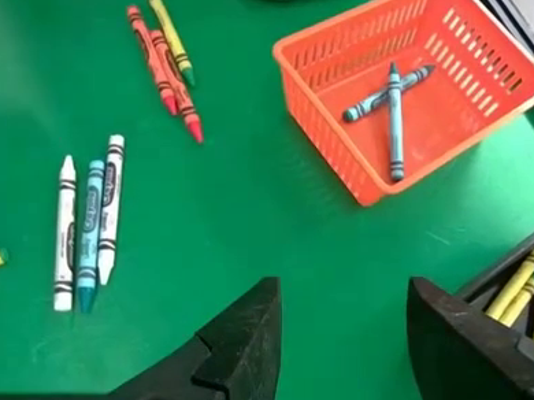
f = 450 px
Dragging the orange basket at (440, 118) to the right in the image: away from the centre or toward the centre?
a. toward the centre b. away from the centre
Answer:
b
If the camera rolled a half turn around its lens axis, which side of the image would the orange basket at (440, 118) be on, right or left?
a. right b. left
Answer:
b
